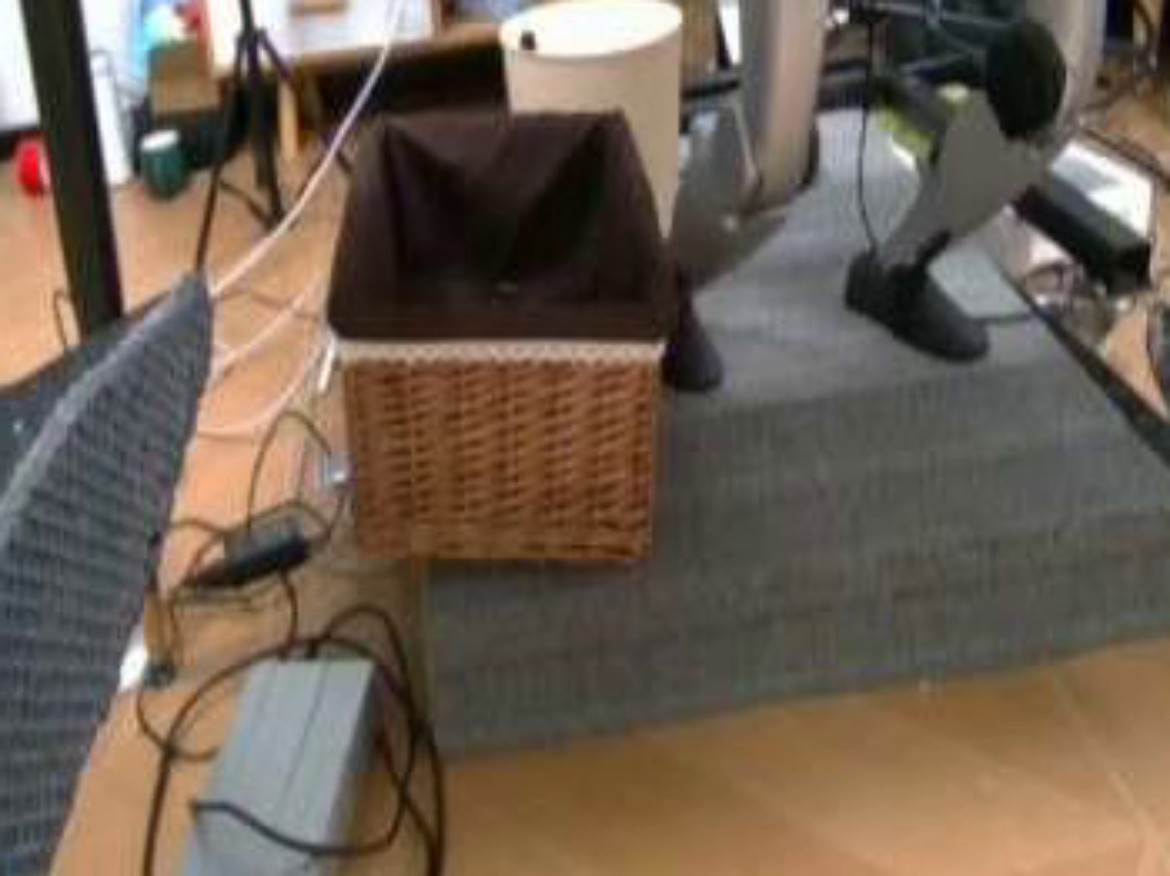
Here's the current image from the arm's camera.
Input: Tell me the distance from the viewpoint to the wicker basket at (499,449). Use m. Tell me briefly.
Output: 1.013 meters.
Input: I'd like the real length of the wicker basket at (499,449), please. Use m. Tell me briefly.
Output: Around 0.282 meters, longest side.
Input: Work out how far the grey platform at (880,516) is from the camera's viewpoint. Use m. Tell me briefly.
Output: About 1.080 meters.
